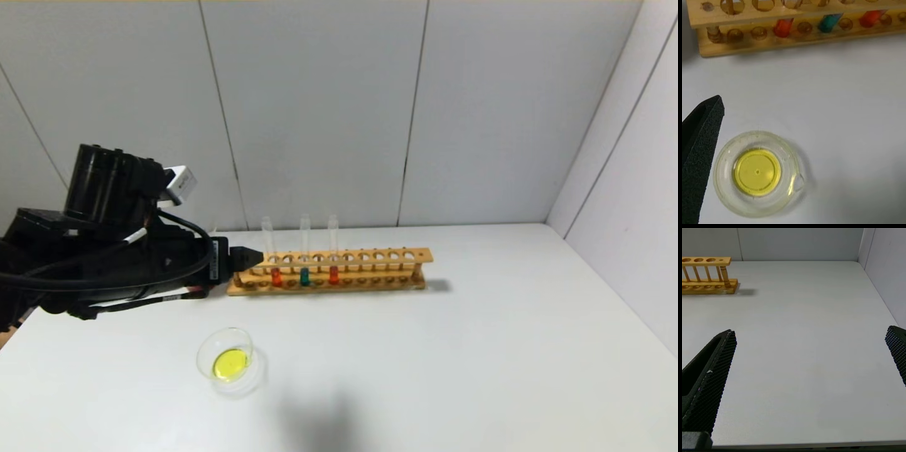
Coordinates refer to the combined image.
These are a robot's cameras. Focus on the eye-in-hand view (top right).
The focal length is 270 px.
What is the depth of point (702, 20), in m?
0.250
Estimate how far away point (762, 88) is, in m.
0.341
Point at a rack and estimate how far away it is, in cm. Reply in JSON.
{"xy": [834, 11], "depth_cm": 28.2}
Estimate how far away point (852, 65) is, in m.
0.371
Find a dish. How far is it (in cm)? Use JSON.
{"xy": [757, 173], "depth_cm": 32.0}
